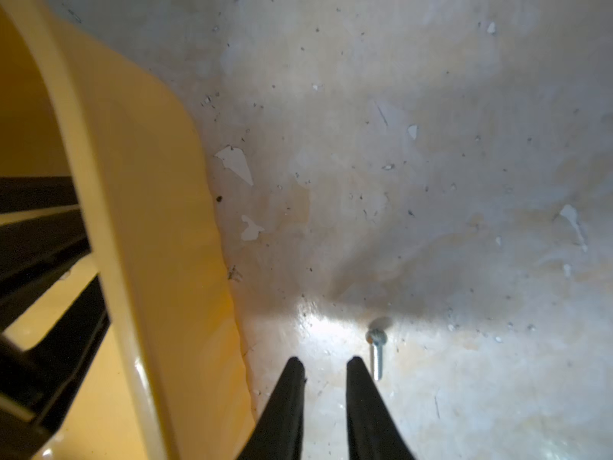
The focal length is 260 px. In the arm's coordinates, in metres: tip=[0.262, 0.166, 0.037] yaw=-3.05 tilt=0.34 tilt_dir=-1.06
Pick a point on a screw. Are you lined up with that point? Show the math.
Screw: at (376, 334)
Spot straight below the gripper: (320, 330)
Gap right in the picture ≈ 0.026 m
Gap up in the picture ≈ 0.001 m
Picture right, in the arm's axes = (cos(yaw), sin(yaw)) = (cos(-3.05), sin(-3.05)) = (-0.996, -0.091)
Picture up, in the arm's axes = (-sin(yaw), cos(yaw)) = (0.091, -0.996)
Move = gap right × picture right + gap up × picture up = 0.026 × (-0.996, -0.091) + 0.001 × (0.091, -0.996) = (-0.026, -0.003) m
Goal = tip + move = (0.262, 0.166) + (-0.026, -0.003) = (0.236, 0.163) m
Distance to move = √((-0.026)² + (-0.003)²) = 0.026 m
Lined up (within 0.02 m)? 0.026 ≥ 0.02, so no
